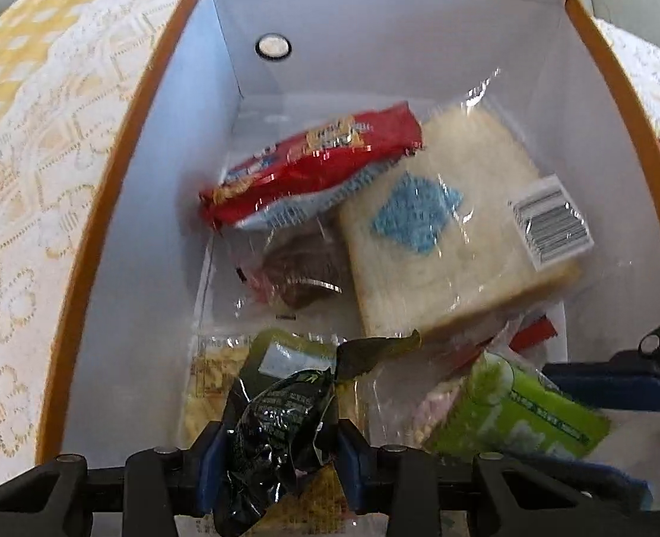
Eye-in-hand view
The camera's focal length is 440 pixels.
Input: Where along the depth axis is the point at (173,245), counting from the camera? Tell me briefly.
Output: Maybe 20.0 cm.
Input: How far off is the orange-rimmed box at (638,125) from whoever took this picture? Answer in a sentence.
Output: I'd estimate 15.3 cm.
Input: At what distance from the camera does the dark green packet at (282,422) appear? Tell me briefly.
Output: Close to 12.9 cm.
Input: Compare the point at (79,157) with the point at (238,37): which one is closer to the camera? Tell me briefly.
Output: The point at (238,37).
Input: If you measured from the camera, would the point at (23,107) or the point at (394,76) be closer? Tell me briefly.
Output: Going with the point at (394,76).
